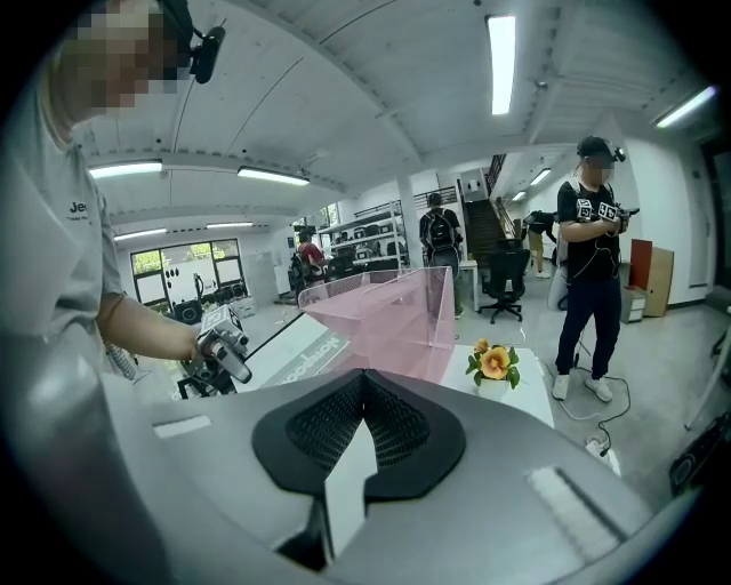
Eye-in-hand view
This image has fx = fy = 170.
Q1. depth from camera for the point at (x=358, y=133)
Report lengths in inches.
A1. Approx. 79.3 inches.

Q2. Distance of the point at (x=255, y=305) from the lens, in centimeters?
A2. Approx. 509.7 centimeters.

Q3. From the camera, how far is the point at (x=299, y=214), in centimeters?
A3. Approx. 492.2 centimeters.

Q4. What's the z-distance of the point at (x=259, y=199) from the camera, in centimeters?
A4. Approx. 355.1 centimeters.

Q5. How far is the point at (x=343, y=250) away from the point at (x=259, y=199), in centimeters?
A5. Approx. 245.0 centimeters.

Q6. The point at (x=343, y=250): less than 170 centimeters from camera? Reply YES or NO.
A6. NO.

